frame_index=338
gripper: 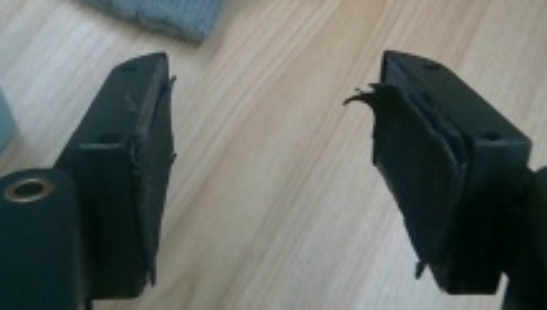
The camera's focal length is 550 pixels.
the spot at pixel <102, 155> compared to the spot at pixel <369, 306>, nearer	The spot at pixel <102, 155>.
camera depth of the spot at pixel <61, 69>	6.5 inches.
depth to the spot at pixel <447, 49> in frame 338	7.7 inches.
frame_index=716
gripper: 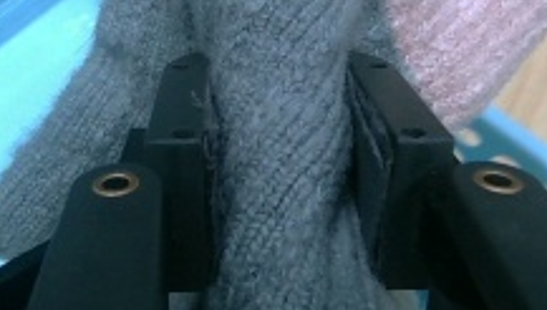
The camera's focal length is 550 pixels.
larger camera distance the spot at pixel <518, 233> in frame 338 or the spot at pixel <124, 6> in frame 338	The spot at pixel <124, 6> in frame 338.
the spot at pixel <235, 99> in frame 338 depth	6.8 inches.
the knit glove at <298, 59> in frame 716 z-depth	3.8 inches.
